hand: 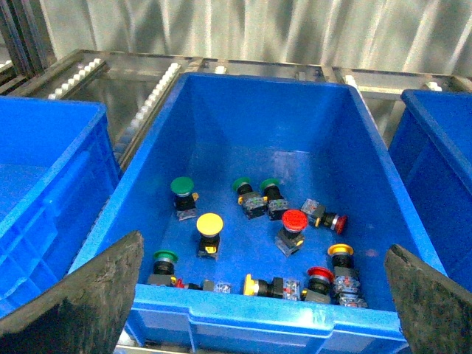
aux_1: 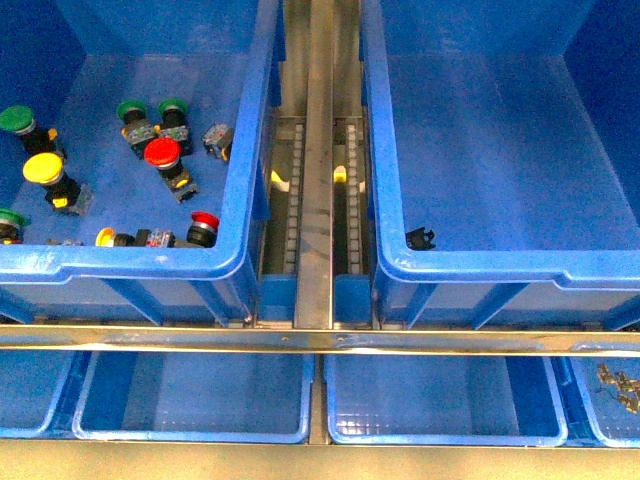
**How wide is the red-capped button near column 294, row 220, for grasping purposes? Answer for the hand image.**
About 4.0 cm.

